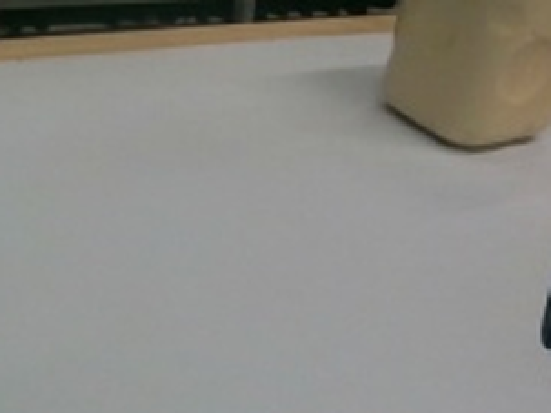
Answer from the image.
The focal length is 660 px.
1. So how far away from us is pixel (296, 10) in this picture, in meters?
2.459
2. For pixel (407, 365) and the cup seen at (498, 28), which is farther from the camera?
cup seen at (498, 28)
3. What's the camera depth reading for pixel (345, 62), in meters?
0.503
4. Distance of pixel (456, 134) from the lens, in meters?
0.393
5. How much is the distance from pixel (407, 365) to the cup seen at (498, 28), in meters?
0.198
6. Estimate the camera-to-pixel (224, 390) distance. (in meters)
0.218
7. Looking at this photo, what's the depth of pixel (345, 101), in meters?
0.440
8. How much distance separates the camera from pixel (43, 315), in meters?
0.231
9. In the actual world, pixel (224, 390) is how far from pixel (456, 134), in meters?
0.234
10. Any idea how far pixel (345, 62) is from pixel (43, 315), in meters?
0.338
